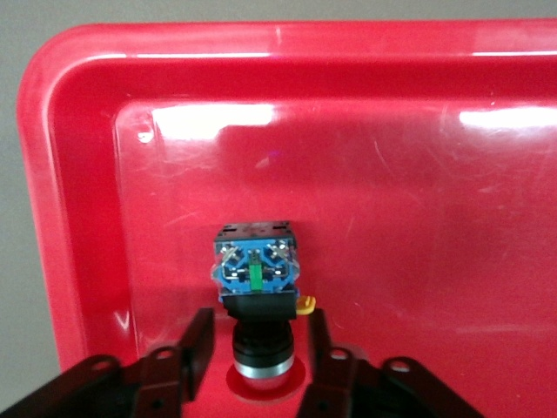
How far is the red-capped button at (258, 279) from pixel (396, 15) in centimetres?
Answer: About 13.1 cm, straight-line.
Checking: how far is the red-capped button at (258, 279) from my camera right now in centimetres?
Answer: The camera is 14.4 cm from the red-capped button at (258, 279).
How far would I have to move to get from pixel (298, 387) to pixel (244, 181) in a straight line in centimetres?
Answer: The distance is about 10.1 cm.
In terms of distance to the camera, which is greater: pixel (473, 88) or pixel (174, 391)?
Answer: That would be pixel (473, 88).
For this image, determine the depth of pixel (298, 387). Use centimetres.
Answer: The camera is 15.9 cm from pixel (298, 387).
